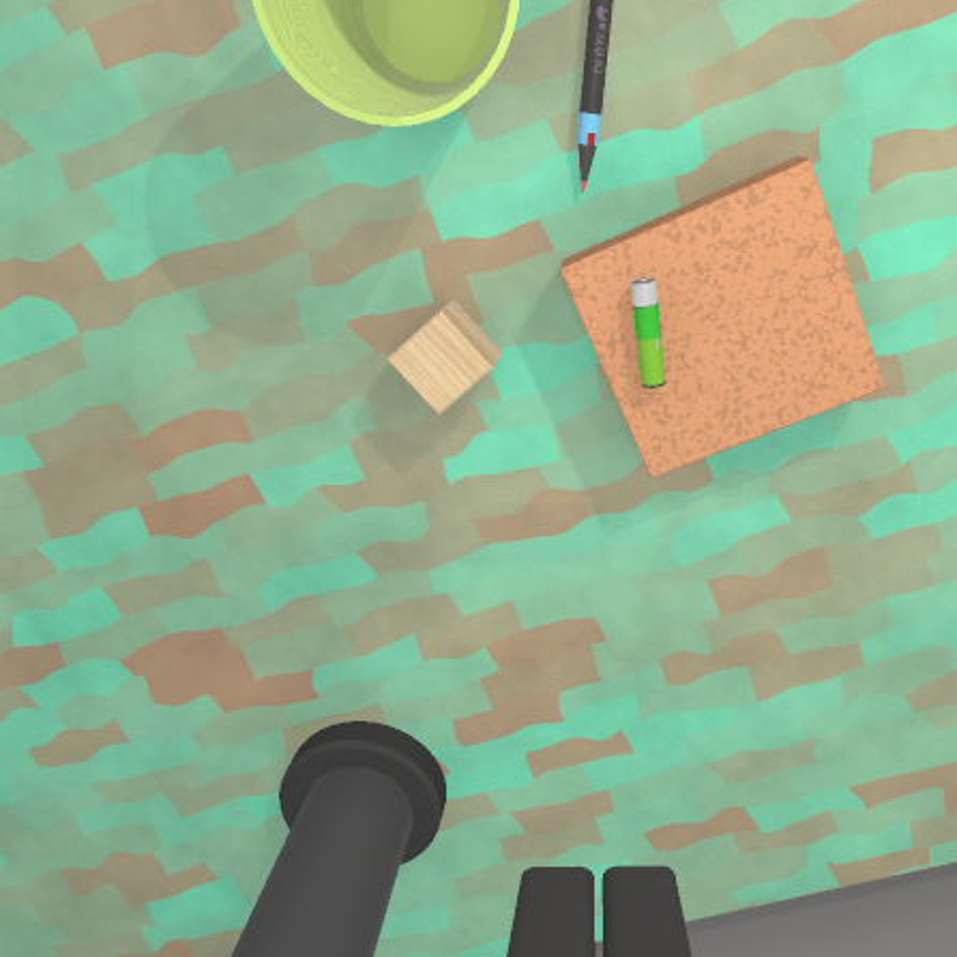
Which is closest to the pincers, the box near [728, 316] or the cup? the box
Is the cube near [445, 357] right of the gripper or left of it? left
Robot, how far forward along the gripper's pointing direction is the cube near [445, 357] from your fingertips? 12.2in
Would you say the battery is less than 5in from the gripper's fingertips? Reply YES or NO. NO
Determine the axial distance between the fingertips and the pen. 13.0in
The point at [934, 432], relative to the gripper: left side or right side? right
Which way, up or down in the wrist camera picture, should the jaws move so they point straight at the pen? up
